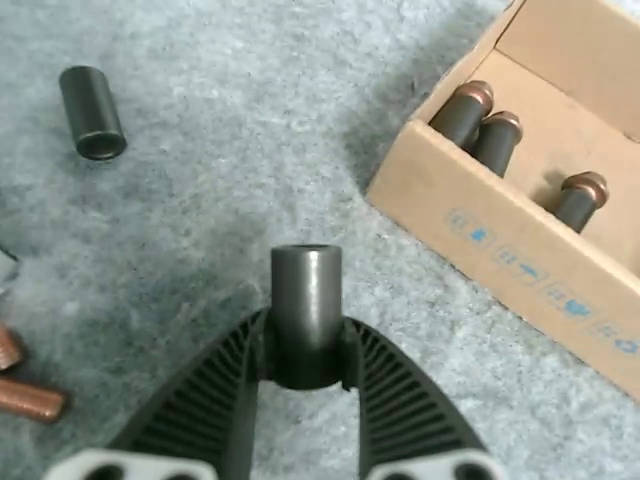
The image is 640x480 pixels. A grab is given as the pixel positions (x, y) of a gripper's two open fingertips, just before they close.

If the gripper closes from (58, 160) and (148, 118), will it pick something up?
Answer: Yes

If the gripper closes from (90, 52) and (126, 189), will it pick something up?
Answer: Yes

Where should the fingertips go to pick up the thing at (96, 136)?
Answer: [[37, 128], [147, 109]]

